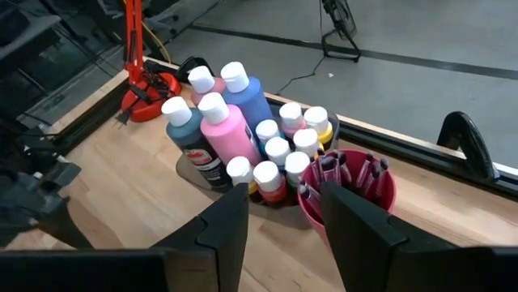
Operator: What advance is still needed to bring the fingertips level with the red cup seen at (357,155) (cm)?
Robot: ~12.0 cm
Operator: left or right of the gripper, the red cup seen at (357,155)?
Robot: right
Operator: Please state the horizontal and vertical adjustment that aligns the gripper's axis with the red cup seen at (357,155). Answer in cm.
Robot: 7.2 cm to the right, 3.4 cm down
